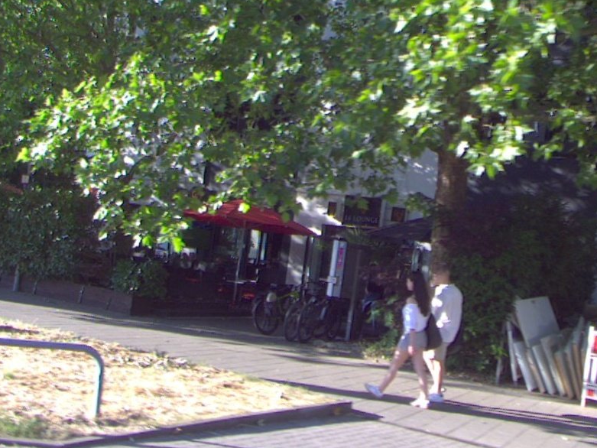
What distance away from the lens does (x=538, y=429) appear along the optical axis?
27.9 feet

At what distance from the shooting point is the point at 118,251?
18072mm

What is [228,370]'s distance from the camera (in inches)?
397

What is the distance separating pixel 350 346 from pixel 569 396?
162 inches

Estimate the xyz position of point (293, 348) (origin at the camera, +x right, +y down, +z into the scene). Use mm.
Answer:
(-73, 2133, 13331)

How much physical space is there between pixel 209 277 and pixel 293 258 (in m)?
4.26

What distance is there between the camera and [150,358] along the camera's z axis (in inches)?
370

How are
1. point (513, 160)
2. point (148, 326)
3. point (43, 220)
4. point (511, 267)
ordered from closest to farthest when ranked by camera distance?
point (513, 160)
point (511, 267)
point (148, 326)
point (43, 220)

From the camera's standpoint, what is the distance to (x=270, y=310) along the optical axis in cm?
1485

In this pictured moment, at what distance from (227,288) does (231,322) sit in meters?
3.29

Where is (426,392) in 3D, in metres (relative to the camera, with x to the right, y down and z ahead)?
(1.54, 1.95, 8.90)

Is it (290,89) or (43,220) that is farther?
(43,220)

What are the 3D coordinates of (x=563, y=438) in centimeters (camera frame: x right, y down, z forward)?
(296, 230, 815)

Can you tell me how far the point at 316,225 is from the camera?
2119cm

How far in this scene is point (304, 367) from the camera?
11.3 meters

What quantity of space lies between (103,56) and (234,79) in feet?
10.1

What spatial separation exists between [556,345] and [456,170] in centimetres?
353

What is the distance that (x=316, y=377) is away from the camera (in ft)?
34.0

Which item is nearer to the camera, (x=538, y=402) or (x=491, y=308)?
(x=538, y=402)

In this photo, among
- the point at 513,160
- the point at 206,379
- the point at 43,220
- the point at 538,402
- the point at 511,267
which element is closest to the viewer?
the point at 513,160

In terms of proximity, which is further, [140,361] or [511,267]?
[511,267]

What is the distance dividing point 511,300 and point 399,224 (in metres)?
5.77

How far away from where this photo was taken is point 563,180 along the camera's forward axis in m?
17.3
